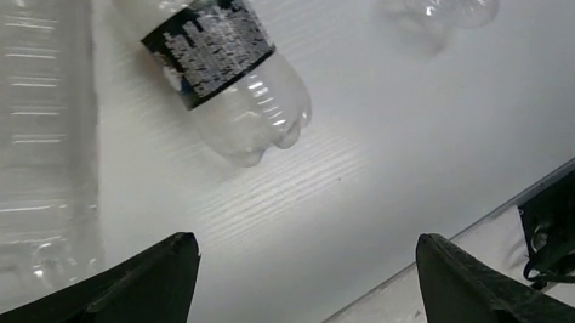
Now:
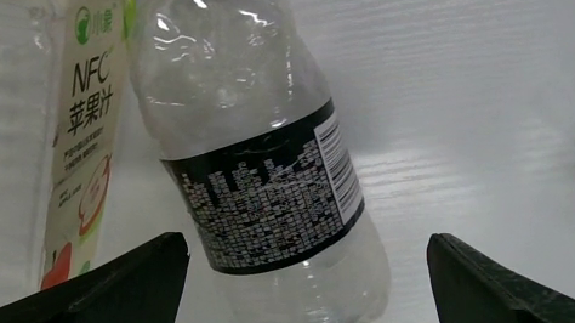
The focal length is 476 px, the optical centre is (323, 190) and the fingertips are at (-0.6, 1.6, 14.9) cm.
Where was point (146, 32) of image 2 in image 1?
out of view
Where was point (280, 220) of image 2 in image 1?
[234, 44]
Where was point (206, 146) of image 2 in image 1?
[174, 8]
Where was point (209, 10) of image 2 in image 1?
out of view
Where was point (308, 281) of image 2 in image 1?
[262, 85]
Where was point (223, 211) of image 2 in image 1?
[198, 49]
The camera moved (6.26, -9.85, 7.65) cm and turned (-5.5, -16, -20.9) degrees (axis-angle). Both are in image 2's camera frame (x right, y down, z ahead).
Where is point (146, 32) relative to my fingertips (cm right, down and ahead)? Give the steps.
In image 1: out of view, so can't triangulate
Depth by eye ≈ 13.3 cm
Right of the camera = (x − centre x) × depth ÷ focal length = (146 − 323) × 13.3 ÷ 476 = -4.9 cm
Down from the camera = (y − centre y) × depth ÷ focal length = (32 − 190) × 13.3 ÷ 476 = -4.4 cm
Offset = (right, down, depth) − fingertips = (-4.9, -4.4, 13.3) − (-0.6, 1.6, 14.9) = (-4.3, -6.0, -1.6) cm
Would the fingertips close on that exact spot? no
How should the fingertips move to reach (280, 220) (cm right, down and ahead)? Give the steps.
In image 1: (234, 44)
Lens distortion: small
Corrected for the turn = (234, 44) rotated by (5.5, 16, 20.9) degrees = (433, -6)
Parallax in y = -6 − 220 = -226 px
Pixels from centre = -6 − 190 = -196 px
Depth = (focal length × move down − pixels from centre × move ahead) ÷ parallax = (476 × (-9.85) − (-196) × 7.65) ÷ (-226) = (-4688.6 − (-1499.4)) ÷ (-226) = -3189.2 ÷ (-226) = 14.1 cm
Right of the camera = (x − centre x) × depth ÷ focal length = (280 − 323) × 14.1 ÷ 476 = -1.3 cm
Down from the camera = (y − centre y) × depth ÷ focal length = (220 − 190) × 14.1 ÷ 476 = 0.9 cm
Offset = (right, down, depth) − fingertips = (-1.3, 0.9, 14.1) − (-0.6, 1.6, 14.9) = (-0.7, -0.7, -0.8) cm
Would the fingertips close on that exact spot? maybe
